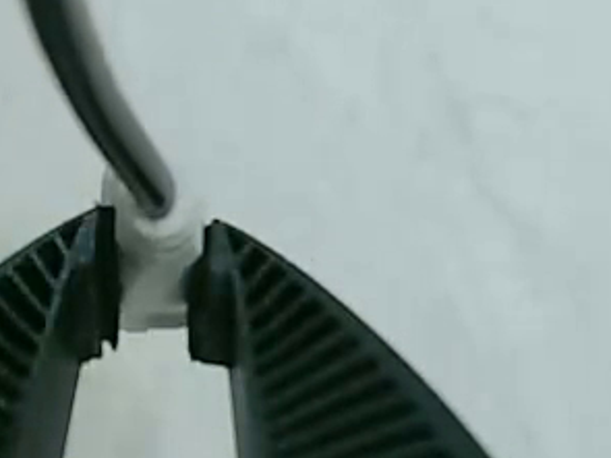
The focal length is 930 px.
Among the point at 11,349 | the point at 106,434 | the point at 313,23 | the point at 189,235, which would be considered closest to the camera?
the point at 11,349

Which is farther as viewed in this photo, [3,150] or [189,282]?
[3,150]

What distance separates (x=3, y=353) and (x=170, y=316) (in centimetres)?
3.8

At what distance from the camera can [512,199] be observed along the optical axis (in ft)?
0.745

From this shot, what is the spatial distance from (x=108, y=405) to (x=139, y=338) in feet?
0.052

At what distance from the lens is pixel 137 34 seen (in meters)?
0.250

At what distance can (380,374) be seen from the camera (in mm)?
106

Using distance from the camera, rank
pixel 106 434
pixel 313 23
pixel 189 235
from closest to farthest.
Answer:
1. pixel 189 235
2. pixel 106 434
3. pixel 313 23

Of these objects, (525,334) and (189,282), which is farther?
(525,334)

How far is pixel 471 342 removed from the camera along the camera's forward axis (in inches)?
8.35

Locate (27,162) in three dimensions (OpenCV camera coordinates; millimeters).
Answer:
(-71, -17, 233)

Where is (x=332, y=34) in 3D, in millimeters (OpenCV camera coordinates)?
(7, -52, 249)

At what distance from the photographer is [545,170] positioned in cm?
23.0

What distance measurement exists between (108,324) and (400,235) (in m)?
0.103

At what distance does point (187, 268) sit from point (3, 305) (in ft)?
0.104

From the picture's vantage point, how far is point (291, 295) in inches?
4.80

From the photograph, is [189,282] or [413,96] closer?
[189,282]

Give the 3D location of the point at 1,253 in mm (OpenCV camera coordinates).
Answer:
(-74, 6, 222)

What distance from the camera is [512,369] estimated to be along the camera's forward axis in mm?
209

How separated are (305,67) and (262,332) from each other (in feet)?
0.460

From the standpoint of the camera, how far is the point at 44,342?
4.23 inches

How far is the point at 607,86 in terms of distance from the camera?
0.241 m
